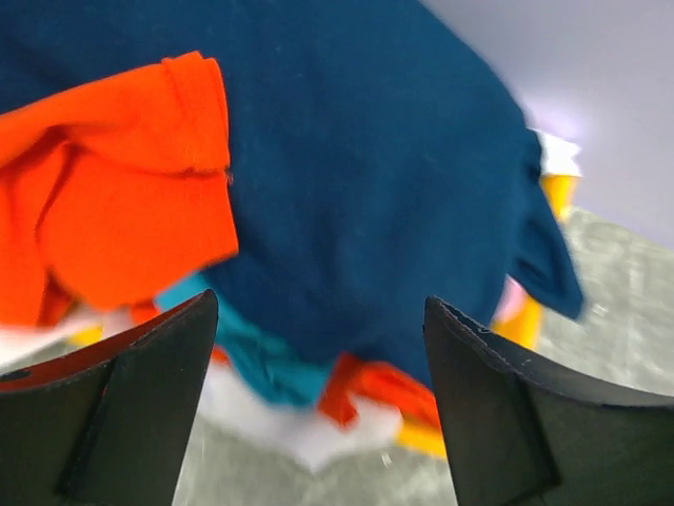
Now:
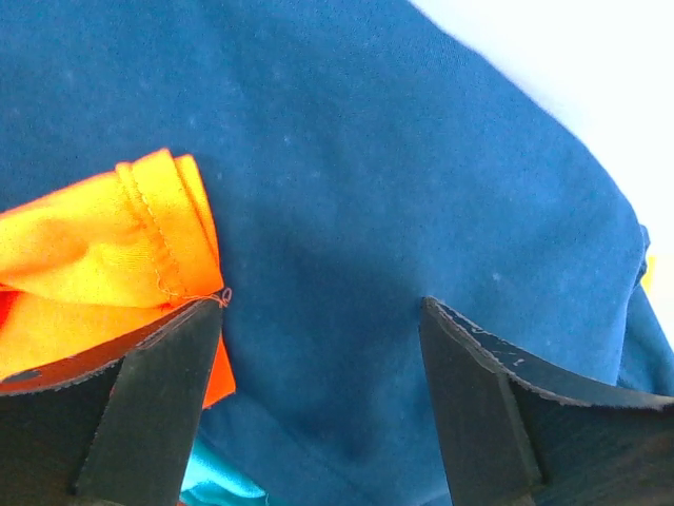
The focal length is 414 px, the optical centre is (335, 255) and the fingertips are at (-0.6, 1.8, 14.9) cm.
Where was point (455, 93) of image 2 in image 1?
[399, 17]
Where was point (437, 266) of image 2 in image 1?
[386, 147]
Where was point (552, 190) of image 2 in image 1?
[466, 96]
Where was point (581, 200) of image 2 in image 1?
[486, 104]
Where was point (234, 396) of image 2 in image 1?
[236, 257]
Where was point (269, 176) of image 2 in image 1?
[264, 76]
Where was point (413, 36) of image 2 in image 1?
out of view
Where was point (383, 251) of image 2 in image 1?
[347, 135]
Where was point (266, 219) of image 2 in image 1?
[262, 110]
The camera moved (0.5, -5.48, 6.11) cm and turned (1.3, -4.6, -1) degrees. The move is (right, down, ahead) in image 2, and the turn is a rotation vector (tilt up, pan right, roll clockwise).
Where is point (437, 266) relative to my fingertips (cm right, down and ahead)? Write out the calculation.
In image 1: (386, 147)
Lens distortion: small
Corrected for the turn = (386, 147) rotated by (-1.3, 4.6, 1) degrees = (422, 157)
Disparity in y = 157 − 266 = -109 px
Pixels from centre = 157 − 255 = -98 px
Depth = (focal length × move down − pixels from centre × move ahead) / disparity = (414 × (-5.48) − (-98) × 6.11) / (-109) = (-2268.72 − (-598.78)) / (-109) = -1669.94 / (-109) = 15.3 cm
Right of the camera = (x − centre x) × depth / focal length = (437 − 335) × 15.3 / 414 = 3.8 cm
Down from the camera = (y − centre y) × depth / focal length = (266 − 255) × 15.3 / 414 = 0.4 cm
From the fingertips = (right, down, depth) − fingertips = (3.8, 0.4, 15.3) − (-0.6, 1.8, 14.9) = (4.4, -1.4, 0.4) cm
Would the fingertips close on that exact spot? maybe
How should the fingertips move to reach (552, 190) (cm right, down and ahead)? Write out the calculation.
In image 1: (466, 96)
Lens distortion: small
Corrected for the turn = (466, 96) rotated by (-1.3, 4.6, 1) degrees = (505, 105)
Disparity in y = 105 − 190 = -85 px
Pixels from centre = 105 − 255 = -150 px
Depth = (focal length × move down − pixels from centre × move ahead) / disparity = (414 × (-5.48) − (-150) × 6.11) / (-85) = (-2268.72 − (-916.5)) / (-85) = -1352.22 / (-85) = 15.9 cm
Right of the camera = (x − centre x) × depth / focal length = (552 − 335) × 15.9 / 414 = 8.3 cm
Down from the camera = (y − centre y) × depth / focal length = (190 − 255) × 15.9 / 414 = -2.5 cm
From the fingertips = (right, down, depth) − fingertips = (8.3, -2.5, 15.9) − (-0.6, 1.8, 14.9) = (8.9, -4.3, 1.0) cm
Would the fingertips close on that exact spot? no
